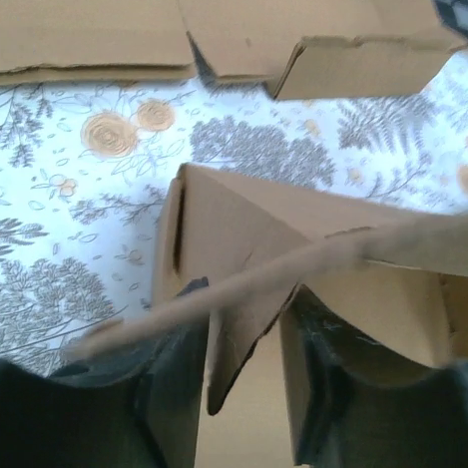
> What is the remaining forward travel for the fingers to reach the flat cardboard blank at 55,34 in inches?
9.1 inches
> Lateral shift needed to align the end effector with the flat cardboard blank at 55,34 in inches?
Left by 5.6 inches
